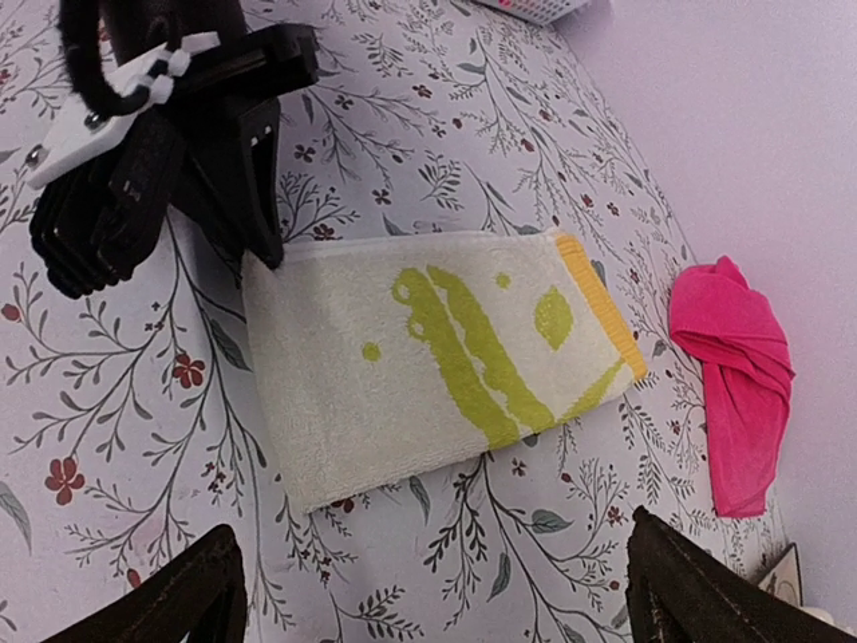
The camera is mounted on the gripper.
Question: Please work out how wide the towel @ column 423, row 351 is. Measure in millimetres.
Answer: About 121 millimetres.

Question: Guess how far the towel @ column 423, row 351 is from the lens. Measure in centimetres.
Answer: About 22.9 centimetres.

